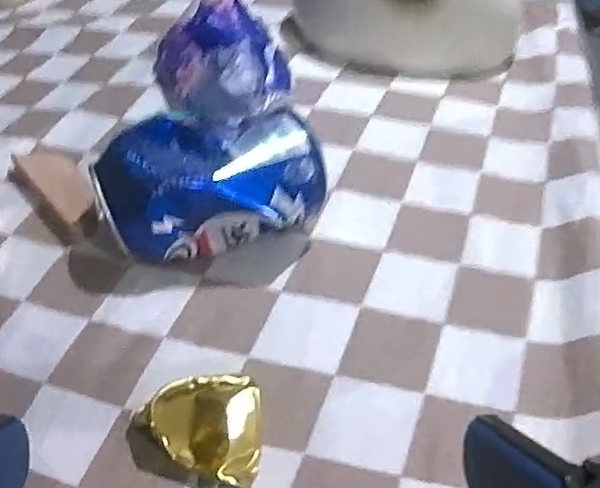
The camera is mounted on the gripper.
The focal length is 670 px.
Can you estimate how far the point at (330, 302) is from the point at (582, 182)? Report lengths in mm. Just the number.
169

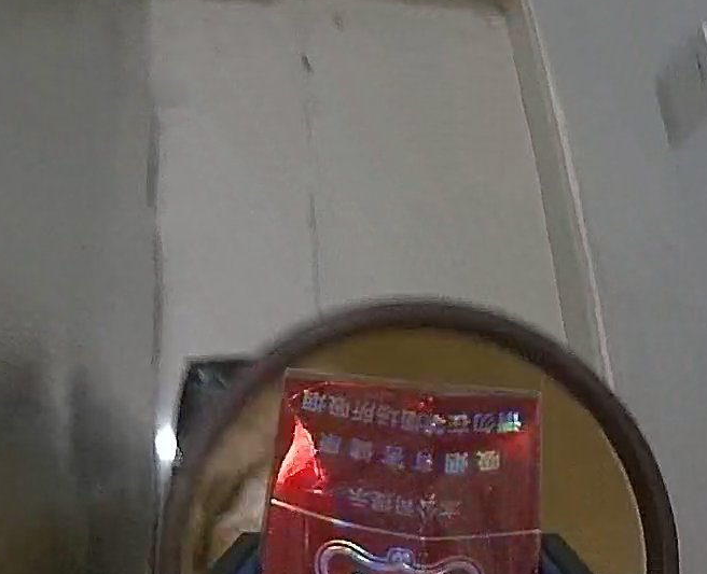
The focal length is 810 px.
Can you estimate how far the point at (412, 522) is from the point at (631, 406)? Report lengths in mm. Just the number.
785

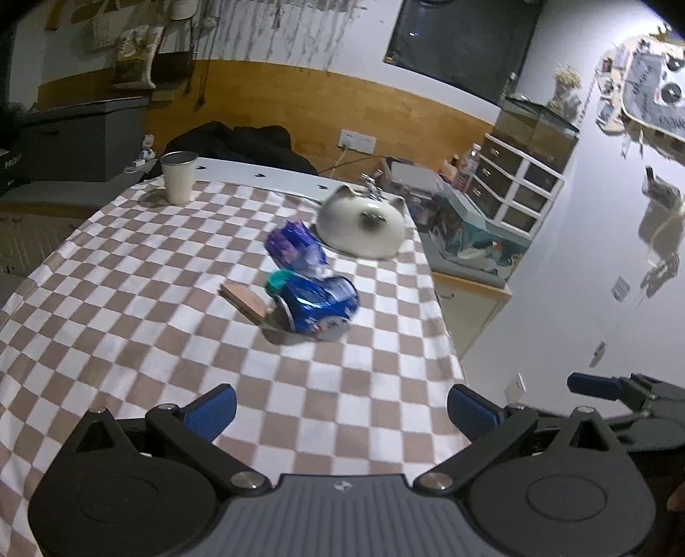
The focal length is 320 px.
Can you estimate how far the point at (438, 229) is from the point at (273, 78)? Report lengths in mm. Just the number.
1026

